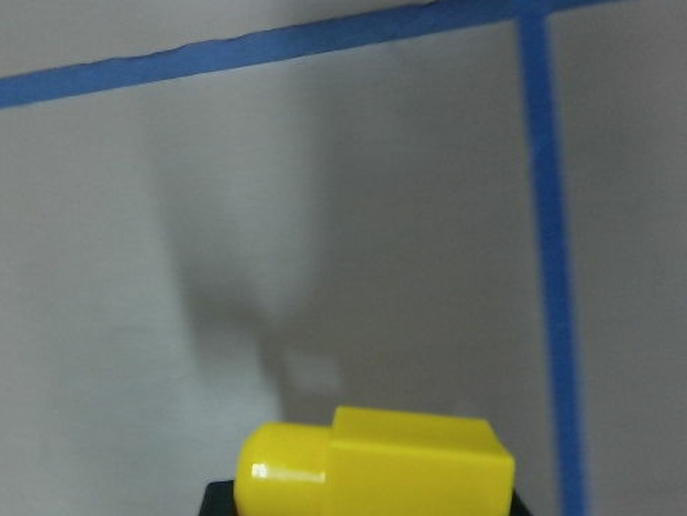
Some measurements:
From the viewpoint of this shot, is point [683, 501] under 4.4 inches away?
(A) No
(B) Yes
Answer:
(A) No
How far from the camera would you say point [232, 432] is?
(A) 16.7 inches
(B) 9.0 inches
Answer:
(B) 9.0 inches
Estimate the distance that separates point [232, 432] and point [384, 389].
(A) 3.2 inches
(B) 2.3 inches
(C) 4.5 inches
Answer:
(B) 2.3 inches
